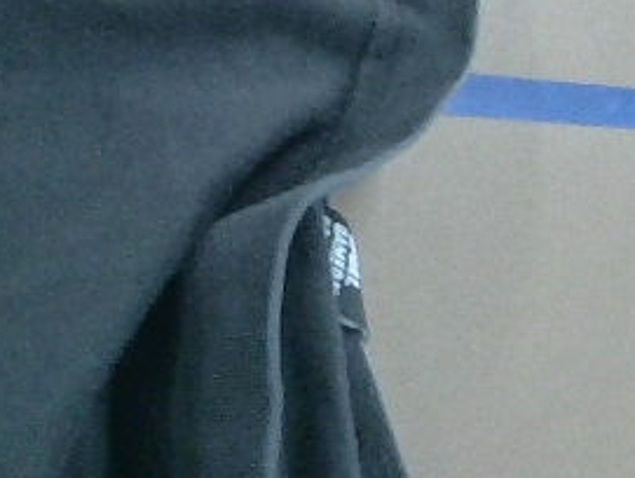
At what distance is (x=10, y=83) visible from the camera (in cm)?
18.0

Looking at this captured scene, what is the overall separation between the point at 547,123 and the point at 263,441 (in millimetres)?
108

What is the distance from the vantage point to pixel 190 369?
17.5 cm

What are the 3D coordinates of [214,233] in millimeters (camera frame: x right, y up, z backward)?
(-17, 1, -183)

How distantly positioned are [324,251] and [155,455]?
4.4 centimetres

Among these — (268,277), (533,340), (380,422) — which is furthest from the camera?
(533,340)

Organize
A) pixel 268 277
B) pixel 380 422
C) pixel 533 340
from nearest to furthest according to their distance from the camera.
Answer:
1. pixel 268 277
2. pixel 380 422
3. pixel 533 340

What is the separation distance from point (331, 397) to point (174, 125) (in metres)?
0.053

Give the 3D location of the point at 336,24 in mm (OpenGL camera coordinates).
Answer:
(4, 40, -203)

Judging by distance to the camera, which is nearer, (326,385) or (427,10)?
(326,385)

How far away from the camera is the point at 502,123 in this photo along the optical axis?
0.235 meters

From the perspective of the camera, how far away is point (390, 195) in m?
0.219

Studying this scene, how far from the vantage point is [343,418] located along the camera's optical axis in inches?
7.16

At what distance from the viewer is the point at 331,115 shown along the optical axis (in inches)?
7.94

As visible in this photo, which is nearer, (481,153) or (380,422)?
(380,422)

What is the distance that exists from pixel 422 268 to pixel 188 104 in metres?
0.060

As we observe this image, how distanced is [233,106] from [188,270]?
0.031m

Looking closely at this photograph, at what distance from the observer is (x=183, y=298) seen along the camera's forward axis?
18.0 centimetres

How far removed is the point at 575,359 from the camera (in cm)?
22.9

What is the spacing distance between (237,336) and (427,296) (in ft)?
0.182

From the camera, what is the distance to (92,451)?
174mm

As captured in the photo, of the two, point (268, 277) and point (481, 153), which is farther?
point (481, 153)

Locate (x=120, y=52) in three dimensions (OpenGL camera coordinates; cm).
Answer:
(-3.5, 3.3, -18.7)
